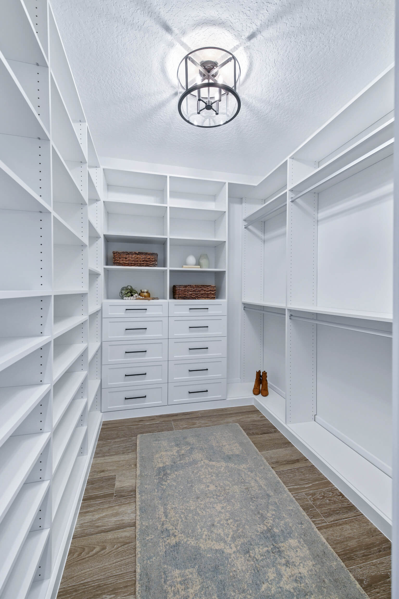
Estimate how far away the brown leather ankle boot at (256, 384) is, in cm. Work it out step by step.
Opposite edges: (258, 370), (256, 395)
Actual span ≈ 26.3 cm
Span in pixels = √((258 − 256)² + (395 − 370)²) = 25 px
Focal length ≈ 290 px
Distance = focal length × actual span ÷ span in pixels = 290 × 26.3 ÷ 25 = 305.1 cm
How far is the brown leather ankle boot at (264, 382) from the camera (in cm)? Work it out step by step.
Opposite edges: (264, 371), (264, 396)
Actual span ≈ 26.6 cm
Span in pixels = 396 − 371 = 25 px
Distance = focal length × actual span ÷ span in pixels = 290 × 26.6 ÷ 25 = 308.6 cm
